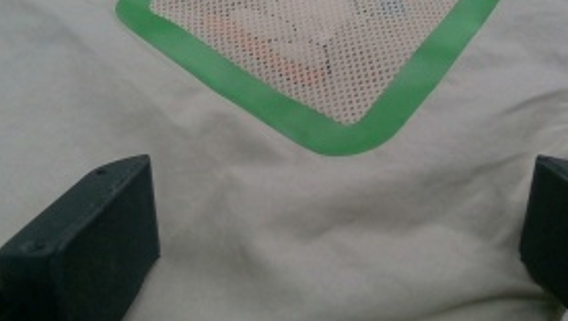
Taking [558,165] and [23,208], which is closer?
[558,165]

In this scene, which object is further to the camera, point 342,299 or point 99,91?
point 99,91

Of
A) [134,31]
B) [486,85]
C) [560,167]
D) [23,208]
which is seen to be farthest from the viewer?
[134,31]

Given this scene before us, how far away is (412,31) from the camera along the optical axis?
157mm

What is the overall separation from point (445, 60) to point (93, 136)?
0.376 feet

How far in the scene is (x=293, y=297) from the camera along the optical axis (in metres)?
0.094

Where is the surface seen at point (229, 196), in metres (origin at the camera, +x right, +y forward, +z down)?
(-0.013, 0.112, 0.009)

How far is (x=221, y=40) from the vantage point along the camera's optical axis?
0.159 m

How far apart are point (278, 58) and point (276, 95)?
0.055 feet

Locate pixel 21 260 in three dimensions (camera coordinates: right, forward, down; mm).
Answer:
(-37, 64, 14)

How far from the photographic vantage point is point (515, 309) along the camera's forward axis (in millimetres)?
96

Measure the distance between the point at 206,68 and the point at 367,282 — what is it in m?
0.090

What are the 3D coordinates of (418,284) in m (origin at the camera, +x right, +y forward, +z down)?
(0.029, 0.095, 0.027)

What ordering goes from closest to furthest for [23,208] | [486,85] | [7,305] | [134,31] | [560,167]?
1. [7,305]
2. [560,167]
3. [23,208]
4. [486,85]
5. [134,31]

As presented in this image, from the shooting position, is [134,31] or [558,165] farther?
[134,31]

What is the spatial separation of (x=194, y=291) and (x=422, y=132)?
0.247 feet

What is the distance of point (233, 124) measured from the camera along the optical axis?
0.435ft

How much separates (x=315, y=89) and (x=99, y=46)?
0.076m

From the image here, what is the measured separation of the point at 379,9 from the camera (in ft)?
0.533

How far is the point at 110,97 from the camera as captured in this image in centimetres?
14.0

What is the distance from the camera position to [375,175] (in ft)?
0.377

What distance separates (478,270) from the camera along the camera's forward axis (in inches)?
3.85
